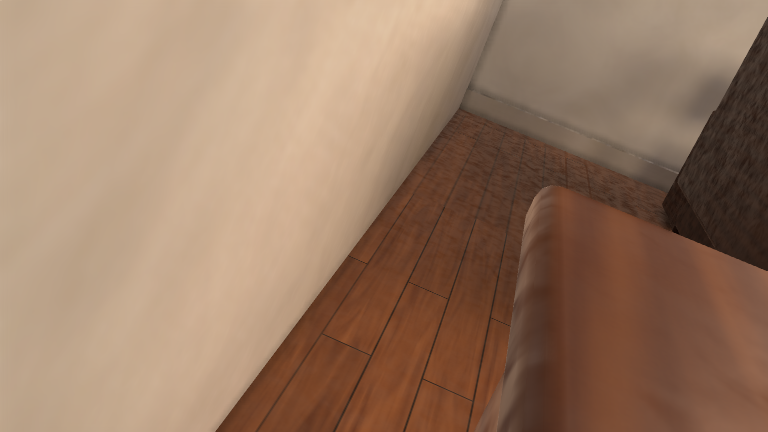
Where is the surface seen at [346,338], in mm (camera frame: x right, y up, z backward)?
(-84, -273, -1574)

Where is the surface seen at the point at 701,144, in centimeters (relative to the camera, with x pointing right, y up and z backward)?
(131.5, 29.6, -292.6)

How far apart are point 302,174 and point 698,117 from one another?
11.213 ft

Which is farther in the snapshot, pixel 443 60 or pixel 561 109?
pixel 561 109

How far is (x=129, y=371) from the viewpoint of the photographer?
680 mm

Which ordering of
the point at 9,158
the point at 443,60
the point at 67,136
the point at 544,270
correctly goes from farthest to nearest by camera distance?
the point at 443,60 → the point at 67,136 → the point at 9,158 → the point at 544,270

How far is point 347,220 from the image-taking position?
5.448ft

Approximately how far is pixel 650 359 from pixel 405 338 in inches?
58.24

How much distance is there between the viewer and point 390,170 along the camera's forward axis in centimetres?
208.5

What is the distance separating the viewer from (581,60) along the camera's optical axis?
3917mm

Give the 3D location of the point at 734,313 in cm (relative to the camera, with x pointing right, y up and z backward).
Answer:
(12.8, -3.6, -25.8)

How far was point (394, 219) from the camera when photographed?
2280mm

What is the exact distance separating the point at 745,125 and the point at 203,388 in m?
2.23

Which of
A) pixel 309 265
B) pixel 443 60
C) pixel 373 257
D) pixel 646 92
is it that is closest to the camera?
pixel 309 265

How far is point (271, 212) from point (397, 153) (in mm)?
1157

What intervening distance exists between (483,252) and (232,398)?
1.24 metres

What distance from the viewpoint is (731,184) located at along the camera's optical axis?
94.52 inches

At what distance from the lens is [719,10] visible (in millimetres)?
3684

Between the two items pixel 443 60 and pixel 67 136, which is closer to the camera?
pixel 67 136

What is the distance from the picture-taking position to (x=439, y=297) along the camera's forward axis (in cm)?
190.3

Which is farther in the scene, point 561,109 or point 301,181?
point 561,109

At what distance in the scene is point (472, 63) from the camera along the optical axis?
3645 millimetres

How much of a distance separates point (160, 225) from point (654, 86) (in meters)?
3.74
